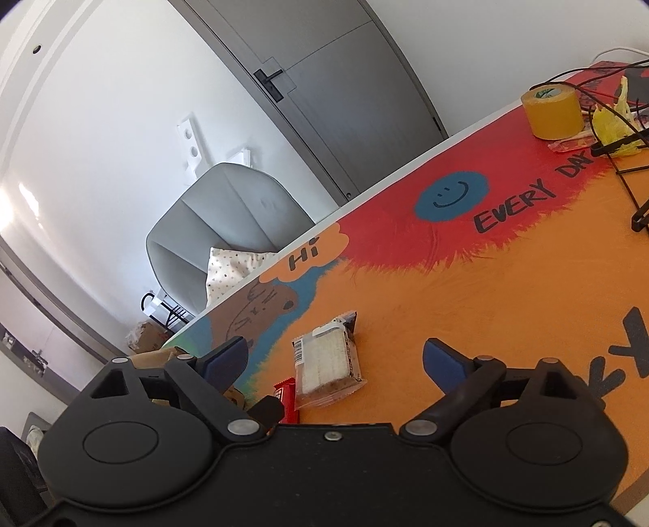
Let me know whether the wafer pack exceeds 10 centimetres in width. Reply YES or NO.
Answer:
NO
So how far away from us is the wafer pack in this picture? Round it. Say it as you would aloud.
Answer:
twenty-three centimetres
